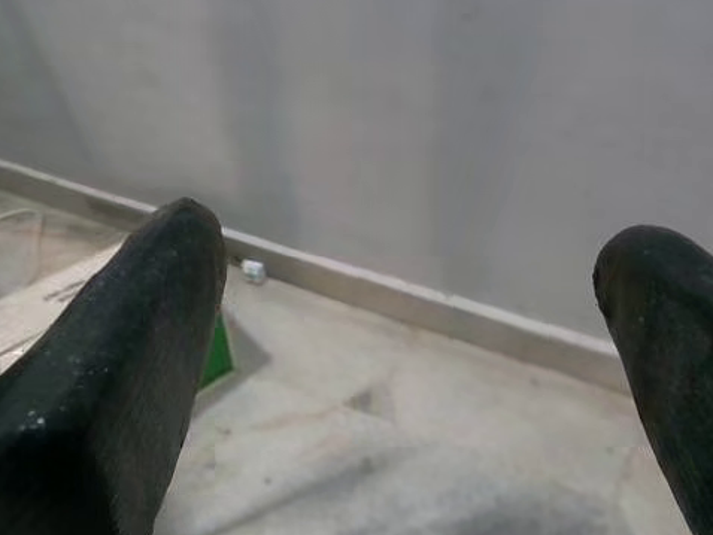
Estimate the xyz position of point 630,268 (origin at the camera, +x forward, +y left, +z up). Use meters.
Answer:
(0.091, -0.041, 0.000)

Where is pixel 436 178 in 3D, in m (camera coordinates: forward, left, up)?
(0.778, -0.104, 0.116)

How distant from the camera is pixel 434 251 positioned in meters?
0.87

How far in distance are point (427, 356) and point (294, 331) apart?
218 millimetres

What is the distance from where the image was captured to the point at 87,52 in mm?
853

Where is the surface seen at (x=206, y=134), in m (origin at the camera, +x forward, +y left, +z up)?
(0.876, 0.221, 0.196)

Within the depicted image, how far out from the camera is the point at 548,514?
0.80 meters

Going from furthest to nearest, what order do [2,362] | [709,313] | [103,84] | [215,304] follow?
[103,84] → [2,362] → [215,304] → [709,313]

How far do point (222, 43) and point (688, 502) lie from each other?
2.592ft

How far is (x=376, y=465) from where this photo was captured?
2.788 ft

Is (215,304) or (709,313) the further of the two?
(215,304)

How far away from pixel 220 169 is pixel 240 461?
16.85 inches

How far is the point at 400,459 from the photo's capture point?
855 millimetres

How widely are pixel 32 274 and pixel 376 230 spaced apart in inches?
25.29

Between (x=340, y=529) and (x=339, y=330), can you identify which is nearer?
(x=340, y=529)

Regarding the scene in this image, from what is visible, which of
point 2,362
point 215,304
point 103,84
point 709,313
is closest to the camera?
point 709,313

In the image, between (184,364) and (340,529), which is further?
(340,529)

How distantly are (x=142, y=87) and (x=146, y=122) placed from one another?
0.07m

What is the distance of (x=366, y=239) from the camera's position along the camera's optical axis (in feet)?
2.96

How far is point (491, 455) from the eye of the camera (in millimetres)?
855

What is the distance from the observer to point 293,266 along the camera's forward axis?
1.01 m

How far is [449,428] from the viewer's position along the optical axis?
34.63 inches

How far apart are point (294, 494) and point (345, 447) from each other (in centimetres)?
9.2
